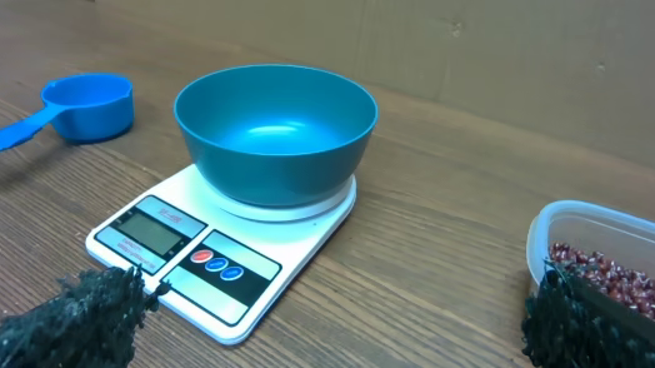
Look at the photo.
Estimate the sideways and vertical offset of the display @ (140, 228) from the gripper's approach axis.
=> 0.158 m left; 0.122 m down.
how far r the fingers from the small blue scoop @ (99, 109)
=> About 0.421 m.
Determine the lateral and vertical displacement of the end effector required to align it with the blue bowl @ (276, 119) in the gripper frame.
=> 0.069 m left; 0.083 m down.
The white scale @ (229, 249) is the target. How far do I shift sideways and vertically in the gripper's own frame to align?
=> 0.085 m left; 0.130 m down.
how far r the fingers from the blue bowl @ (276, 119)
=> About 0.337 m.
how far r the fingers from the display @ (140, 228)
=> About 0.273 m.
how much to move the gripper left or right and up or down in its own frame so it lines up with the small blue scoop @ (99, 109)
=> 0.257 m left; 0.075 m down.
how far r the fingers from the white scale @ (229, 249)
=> About 0.231 m.
